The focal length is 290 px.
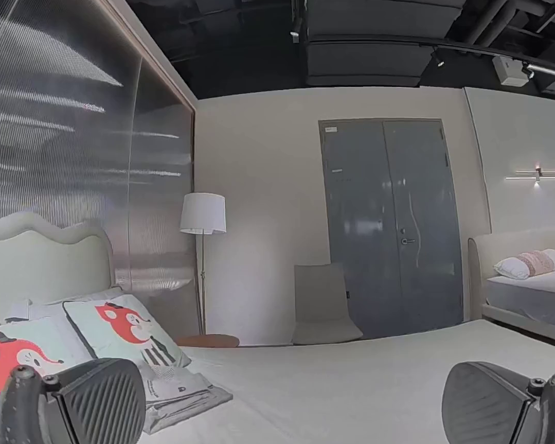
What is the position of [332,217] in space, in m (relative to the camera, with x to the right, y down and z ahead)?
(0.549, -0.048, 2.917)

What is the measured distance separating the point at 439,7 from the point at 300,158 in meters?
1.989

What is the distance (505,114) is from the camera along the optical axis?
2806 millimetres

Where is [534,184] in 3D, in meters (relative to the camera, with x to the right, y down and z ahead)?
(3.177, -0.488, 2.677)

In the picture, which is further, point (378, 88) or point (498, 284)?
point (378, 88)

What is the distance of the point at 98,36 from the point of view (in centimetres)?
137.9

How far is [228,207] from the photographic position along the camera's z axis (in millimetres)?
2992

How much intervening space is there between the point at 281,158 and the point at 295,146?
0.195m

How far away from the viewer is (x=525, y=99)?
2.792m

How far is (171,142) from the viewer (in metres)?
2.551

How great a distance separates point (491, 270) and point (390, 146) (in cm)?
170.5

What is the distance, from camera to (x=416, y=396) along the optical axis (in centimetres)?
67.3

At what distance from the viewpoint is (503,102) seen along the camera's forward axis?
282.2cm

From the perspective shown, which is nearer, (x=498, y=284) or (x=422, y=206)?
(x=498, y=284)

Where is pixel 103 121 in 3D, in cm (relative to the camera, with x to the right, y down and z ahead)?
(-107.0, -60.9, 152.8)

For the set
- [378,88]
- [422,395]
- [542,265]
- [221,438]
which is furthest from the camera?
[378,88]

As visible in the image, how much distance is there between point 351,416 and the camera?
2.089 feet

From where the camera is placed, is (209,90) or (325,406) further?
(209,90)

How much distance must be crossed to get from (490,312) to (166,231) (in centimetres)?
314.5

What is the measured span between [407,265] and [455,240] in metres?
0.642

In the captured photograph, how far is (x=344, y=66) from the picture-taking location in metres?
2.706

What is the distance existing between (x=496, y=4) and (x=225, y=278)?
166.82 inches

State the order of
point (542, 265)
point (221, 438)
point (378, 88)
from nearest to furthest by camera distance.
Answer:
point (221, 438)
point (542, 265)
point (378, 88)
